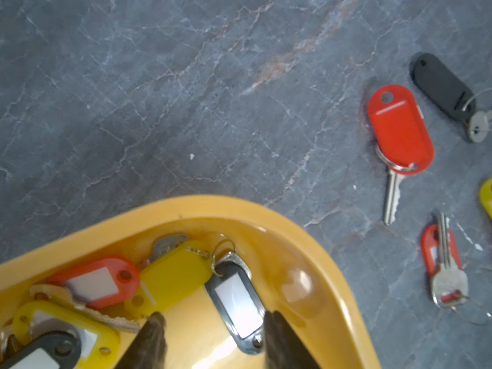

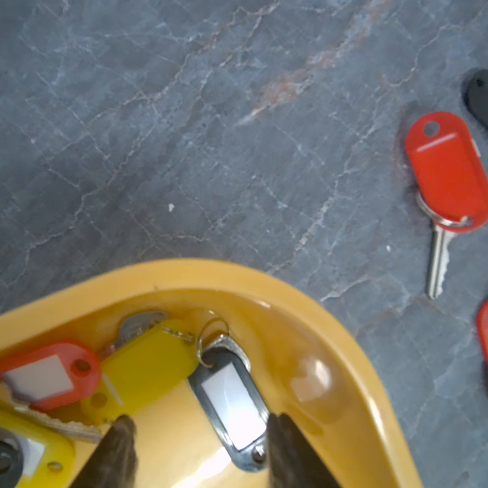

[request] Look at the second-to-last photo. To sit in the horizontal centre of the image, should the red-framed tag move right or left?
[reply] Left.
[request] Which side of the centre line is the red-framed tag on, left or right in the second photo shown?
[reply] Right.
